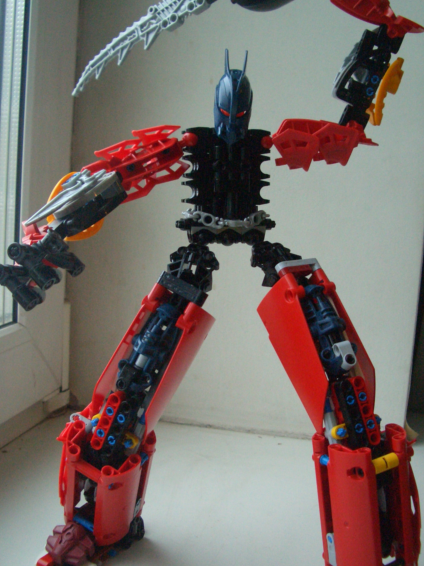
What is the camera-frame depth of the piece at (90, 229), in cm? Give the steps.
Opposite edges: (58, 180), (87, 238)
Physical size across the line of sight ≈ 3.9 cm
Size in pixels = sqrt((87 - 58)^2 + (238 - 180)^2) = 65 px
Focal length ≈ 680 px
Distance = focal length * physical size / size in pixels = 680 * 3.9 / 65 = 40.8 cm
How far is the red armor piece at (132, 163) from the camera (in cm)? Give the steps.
Opposite edges: (92, 174), (179, 127)
Physical size across the line of sight ≈ 6.4 cm
Size in pixels = sqrt((179 - 92)^2 + (174 - 127)^2) = 99 px
Distance = focal length * physical size / size in pixels = 680 * 6.4 / 99 = 44.0 cm
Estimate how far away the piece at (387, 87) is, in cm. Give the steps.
Opposite edges: (402, 58), (370, 123)
Physical size across the line of sight ≈ 4.5 cm
Size in pixels = sqrt((402 - 370)^2 + (123 - 58)^2) = 72 px
Distance = focal length * physical size / size in pixels = 680 * 4.5 / 72 = 42.5 cm
